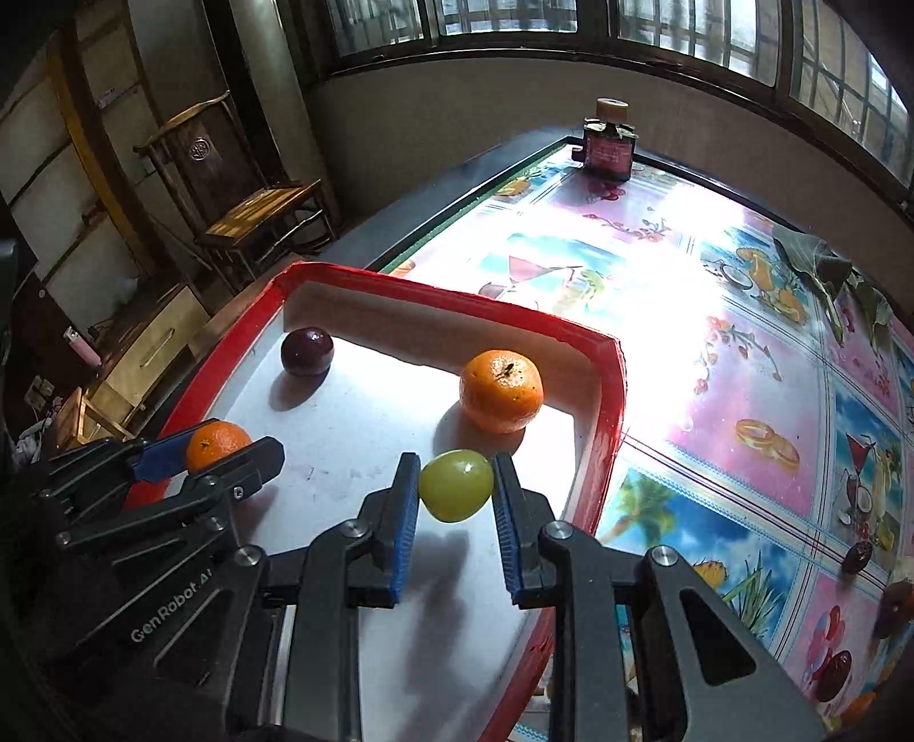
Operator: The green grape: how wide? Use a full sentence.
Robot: Edge to edge, the green grape spans 2.6 cm.
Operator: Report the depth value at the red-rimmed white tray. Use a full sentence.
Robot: The distance between the lens and the red-rimmed white tray is 10.5 cm.
